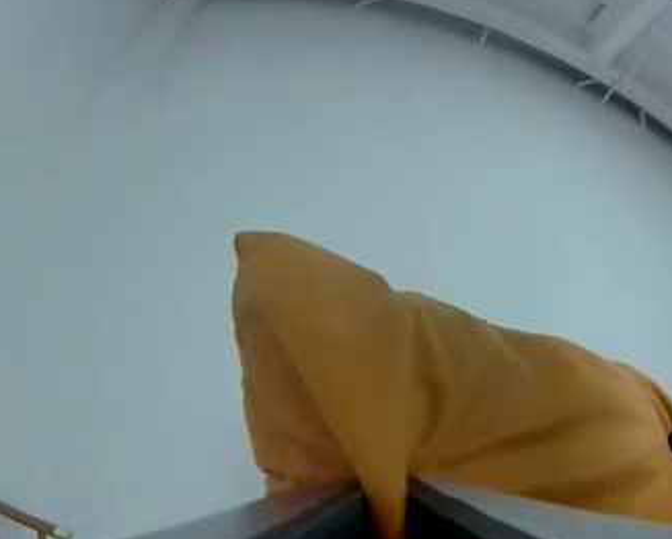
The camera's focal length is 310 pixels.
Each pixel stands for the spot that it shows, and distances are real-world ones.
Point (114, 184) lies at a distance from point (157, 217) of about 0.209 m.
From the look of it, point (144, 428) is 0.634 m from the camera.
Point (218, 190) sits 0.877 m from the camera.
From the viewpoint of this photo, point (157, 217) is 0.832 m away.
